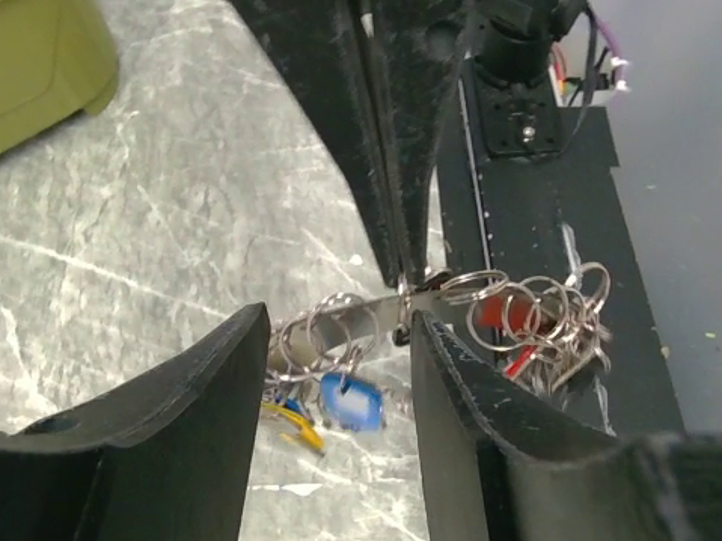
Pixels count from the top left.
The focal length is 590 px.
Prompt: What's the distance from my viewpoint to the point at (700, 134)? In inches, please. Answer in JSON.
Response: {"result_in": 20.4}

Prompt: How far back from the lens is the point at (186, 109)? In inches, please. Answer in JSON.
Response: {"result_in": 21.9}

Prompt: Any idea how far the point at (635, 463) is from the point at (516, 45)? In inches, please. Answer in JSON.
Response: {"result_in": 20.3}

